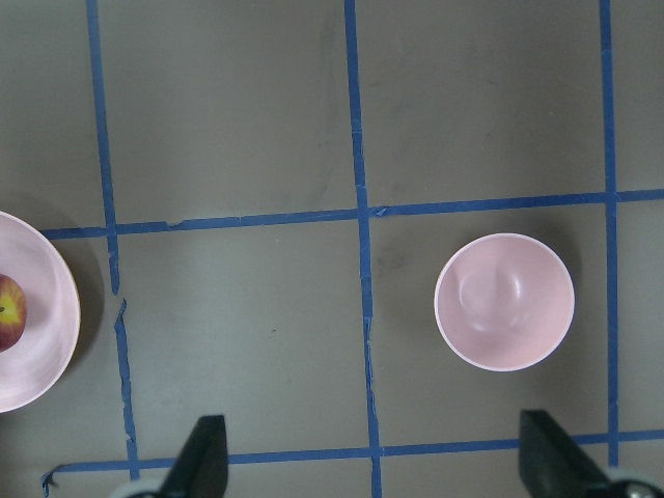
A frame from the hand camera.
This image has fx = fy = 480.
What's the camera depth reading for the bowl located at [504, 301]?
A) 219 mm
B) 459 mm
B
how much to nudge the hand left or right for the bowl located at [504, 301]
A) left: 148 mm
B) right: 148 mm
B
